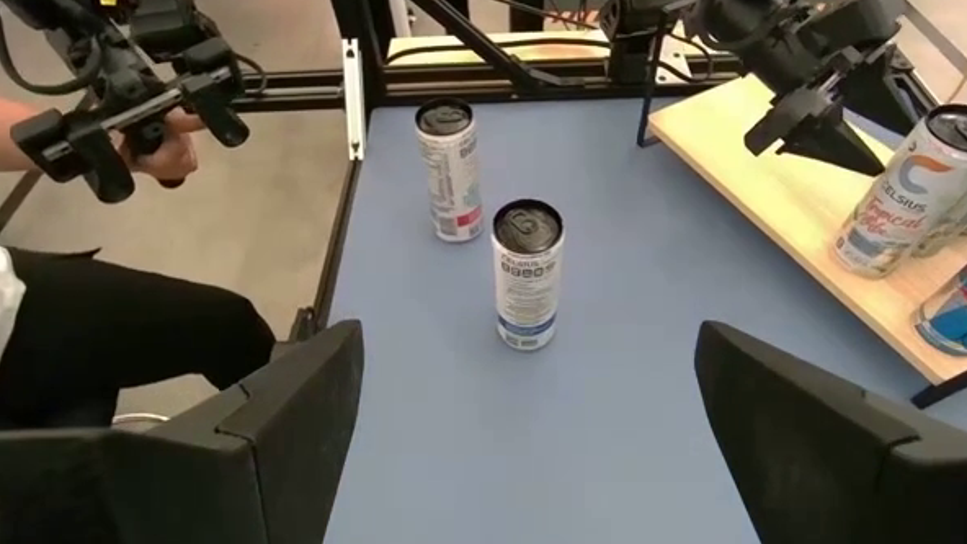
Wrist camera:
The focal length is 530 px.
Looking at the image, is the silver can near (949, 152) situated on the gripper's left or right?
right
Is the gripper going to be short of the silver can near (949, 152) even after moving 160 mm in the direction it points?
yes
